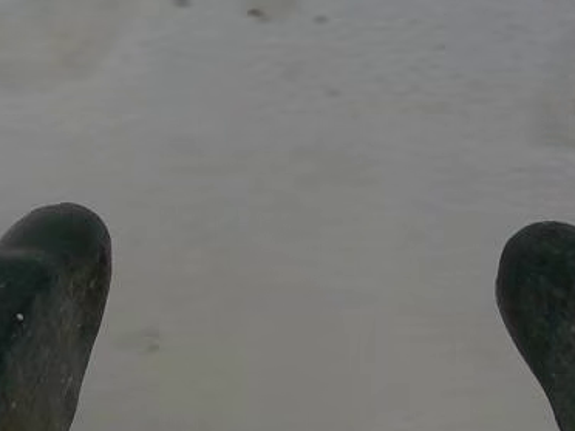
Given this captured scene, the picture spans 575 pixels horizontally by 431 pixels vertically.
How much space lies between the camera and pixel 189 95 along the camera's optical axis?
0.294 metres

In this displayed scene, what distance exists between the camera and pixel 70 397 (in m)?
0.086

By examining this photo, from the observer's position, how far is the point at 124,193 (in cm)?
31.9

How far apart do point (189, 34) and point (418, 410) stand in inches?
9.73

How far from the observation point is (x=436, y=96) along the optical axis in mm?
288

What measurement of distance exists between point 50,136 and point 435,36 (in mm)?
191

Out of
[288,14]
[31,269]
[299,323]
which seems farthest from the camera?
[299,323]

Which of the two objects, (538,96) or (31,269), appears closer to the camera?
(31,269)

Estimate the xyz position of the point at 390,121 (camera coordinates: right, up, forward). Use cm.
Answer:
(4.9, 4.4, 29.4)

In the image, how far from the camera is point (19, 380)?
6.6 centimetres

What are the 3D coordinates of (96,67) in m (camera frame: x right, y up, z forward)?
(-0.090, 0.070, 0.290)

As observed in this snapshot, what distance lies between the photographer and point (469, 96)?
28.7 centimetres

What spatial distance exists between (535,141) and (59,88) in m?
0.228

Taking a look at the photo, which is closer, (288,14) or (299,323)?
(288,14)

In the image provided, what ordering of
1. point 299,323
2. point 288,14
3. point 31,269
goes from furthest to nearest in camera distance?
1. point 299,323
2. point 288,14
3. point 31,269

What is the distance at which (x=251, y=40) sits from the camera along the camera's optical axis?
281 millimetres

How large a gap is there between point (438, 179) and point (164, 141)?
13.5 cm

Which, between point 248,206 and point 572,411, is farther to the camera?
point 248,206

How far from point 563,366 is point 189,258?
0.861ft

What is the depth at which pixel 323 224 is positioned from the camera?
1.051ft

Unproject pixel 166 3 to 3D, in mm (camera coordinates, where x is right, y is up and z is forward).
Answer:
(-54, 95, 275)

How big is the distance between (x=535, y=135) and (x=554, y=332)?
0.226 meters

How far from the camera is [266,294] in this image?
34.1 cm
